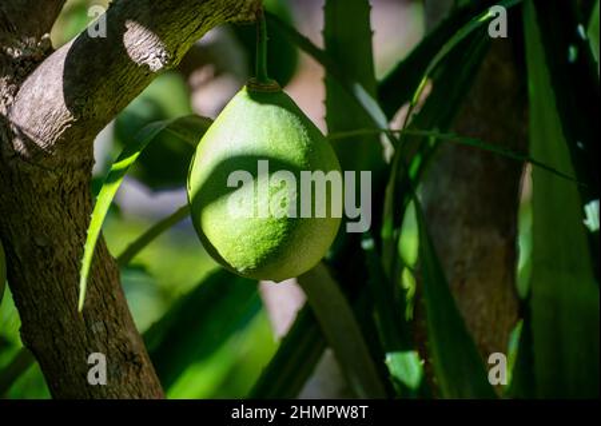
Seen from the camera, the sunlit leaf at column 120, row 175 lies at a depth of 0.955 meters.
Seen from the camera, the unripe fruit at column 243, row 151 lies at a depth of 0.962 meters.
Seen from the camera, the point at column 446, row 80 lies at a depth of 1.359 meters.
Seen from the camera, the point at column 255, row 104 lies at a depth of 0.984 meters.
